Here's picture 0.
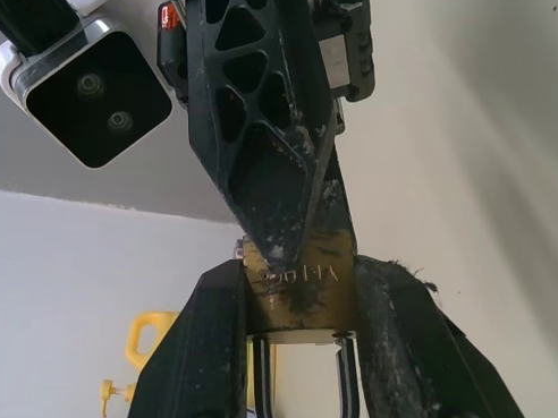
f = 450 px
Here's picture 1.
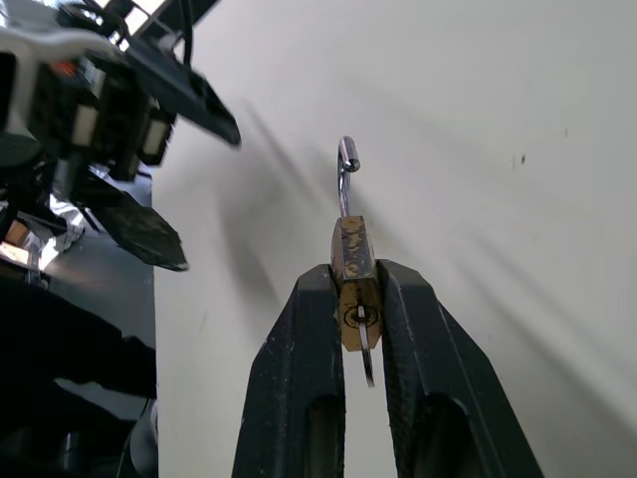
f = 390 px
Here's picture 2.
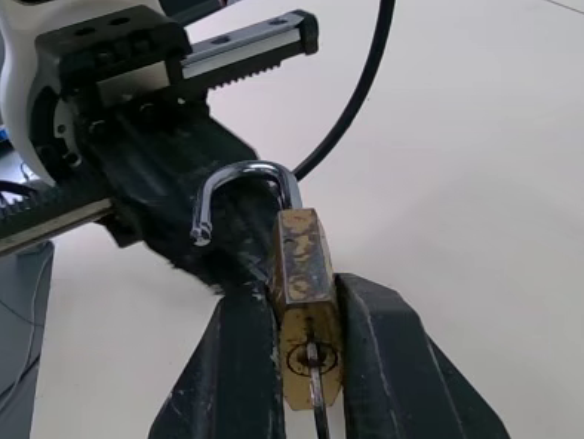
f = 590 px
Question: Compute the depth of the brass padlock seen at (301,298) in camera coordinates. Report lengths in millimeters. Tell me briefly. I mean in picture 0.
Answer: Roughly 88 millimeters.

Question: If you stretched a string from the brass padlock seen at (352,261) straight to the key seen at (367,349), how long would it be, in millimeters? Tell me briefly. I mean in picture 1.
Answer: 22 millimeters

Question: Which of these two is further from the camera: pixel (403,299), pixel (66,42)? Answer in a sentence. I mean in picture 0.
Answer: I'd go with pixel (66,42).

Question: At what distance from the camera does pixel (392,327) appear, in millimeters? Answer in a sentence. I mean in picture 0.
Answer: It's 69 millimeters away.

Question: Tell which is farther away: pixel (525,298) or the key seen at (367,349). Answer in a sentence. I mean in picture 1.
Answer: Pixel (525,298), it's more distant.

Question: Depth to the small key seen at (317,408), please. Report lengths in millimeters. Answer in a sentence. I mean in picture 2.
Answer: That's 94 millimeters.

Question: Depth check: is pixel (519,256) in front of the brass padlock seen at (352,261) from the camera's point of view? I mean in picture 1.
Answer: no

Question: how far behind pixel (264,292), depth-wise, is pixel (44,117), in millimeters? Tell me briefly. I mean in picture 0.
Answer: About 55 millimeters further away.

